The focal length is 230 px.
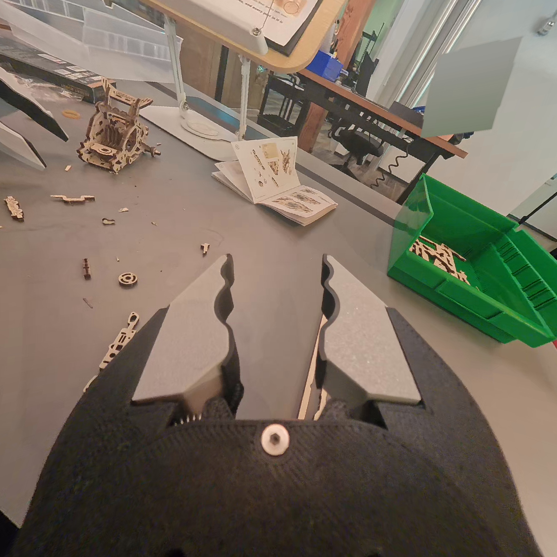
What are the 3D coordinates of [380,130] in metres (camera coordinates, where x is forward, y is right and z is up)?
(1.487, 0.647, 0.939)

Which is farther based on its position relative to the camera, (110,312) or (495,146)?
(495,146)

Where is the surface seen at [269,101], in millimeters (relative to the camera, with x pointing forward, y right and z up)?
(4265, -156, 3227)

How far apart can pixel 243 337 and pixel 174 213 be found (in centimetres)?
17.6

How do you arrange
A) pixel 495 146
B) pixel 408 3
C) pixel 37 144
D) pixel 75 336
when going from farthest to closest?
pixel 495 146 > pixel 408 3 > pixel 37 144 > pixel 75 336

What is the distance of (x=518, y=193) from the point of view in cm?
351.4

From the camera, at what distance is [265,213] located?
1.146ft

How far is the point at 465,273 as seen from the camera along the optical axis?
45.7 centimetres

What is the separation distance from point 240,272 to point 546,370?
437 millimetres

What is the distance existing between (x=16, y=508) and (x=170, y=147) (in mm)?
433

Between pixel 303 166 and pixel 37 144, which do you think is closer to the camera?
pixel 37 144

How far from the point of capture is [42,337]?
14.5 cm

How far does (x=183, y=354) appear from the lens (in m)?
0.072

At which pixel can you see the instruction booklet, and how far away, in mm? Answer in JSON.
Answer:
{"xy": [271, 184], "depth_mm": 392}

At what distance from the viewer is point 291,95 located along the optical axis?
176.1 cm

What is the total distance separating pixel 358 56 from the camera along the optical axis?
12.504ft

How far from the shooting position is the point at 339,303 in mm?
94

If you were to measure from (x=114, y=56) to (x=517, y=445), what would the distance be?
0.892 metres

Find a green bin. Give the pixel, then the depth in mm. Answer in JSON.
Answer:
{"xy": [470, 271], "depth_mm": 473}
